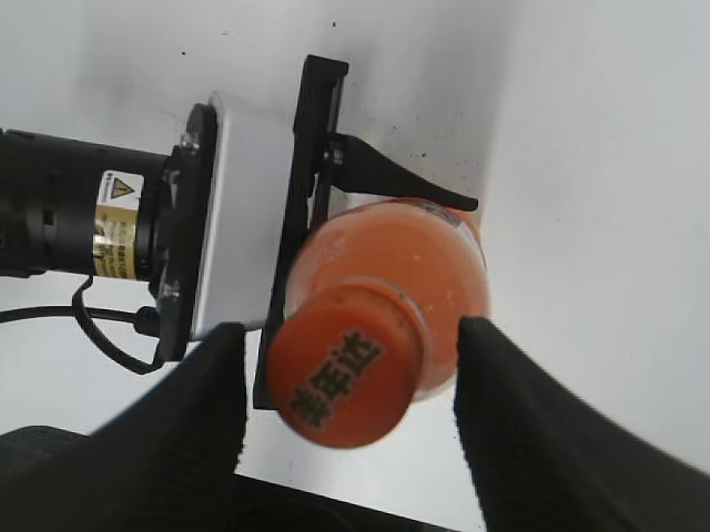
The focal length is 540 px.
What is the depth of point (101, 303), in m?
0.371
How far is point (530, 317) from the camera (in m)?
0.336
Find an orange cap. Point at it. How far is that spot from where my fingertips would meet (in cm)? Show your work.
Where the fingertips would meet: pixel (352, 360), depth ≈ 12.1 cm
Orange cap: pixel (344, 362), depth ≈ 10.2 cm
Ahead = object depth − fingertip depth = 10.2 − 12.1 = -1.9 cm
Right of the fingertips ≈ -0.1 cm
Down from the fingertips ≈ -0.4 cm
Straight-line distance = √(ahead² + right² + down²) = √((-1.9)² + (-0.1)² + (-0.4)²) = 1.9 cm
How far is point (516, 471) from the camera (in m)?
0.083
